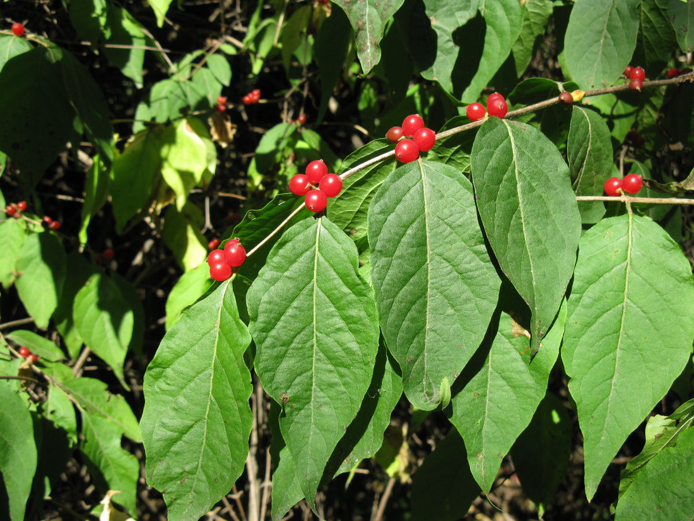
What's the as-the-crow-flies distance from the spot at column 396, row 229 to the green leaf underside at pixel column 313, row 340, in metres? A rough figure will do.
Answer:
0.03 m
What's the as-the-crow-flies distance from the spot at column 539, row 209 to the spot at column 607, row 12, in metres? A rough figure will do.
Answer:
0.10 m
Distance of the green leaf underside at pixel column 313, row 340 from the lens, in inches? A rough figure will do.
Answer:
7 in
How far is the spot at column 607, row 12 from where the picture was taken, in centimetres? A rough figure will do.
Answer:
23 cm
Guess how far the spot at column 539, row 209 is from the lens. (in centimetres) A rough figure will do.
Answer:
17 cm
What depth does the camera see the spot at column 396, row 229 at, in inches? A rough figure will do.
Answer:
6 in
